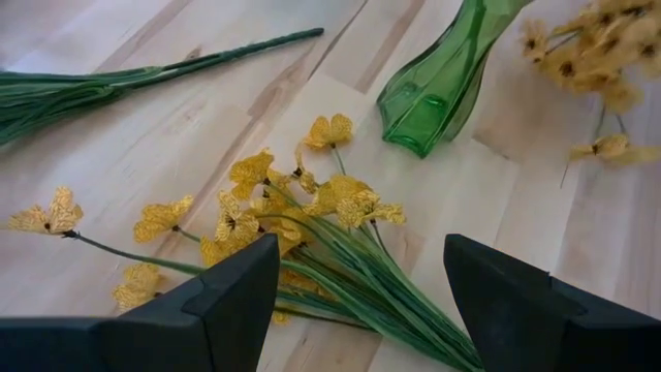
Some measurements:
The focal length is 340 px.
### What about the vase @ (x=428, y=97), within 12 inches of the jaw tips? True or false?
true

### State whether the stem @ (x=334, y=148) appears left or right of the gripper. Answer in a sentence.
With respect to the fingers, the stem @ (x=334, y=148) is located on the left.

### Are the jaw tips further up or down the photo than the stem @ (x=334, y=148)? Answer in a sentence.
The jaw tips are further down in the photo.

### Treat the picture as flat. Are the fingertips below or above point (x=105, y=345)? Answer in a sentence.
The fingertips appear above point (x=105, y=345) in the picture.

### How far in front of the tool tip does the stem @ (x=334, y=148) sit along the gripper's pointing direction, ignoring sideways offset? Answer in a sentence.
Ignoring sideways offset, the stem @ (x=334, y=148) is ahead of the fingertips along the gripper's pointing direction by 0.135 metres.

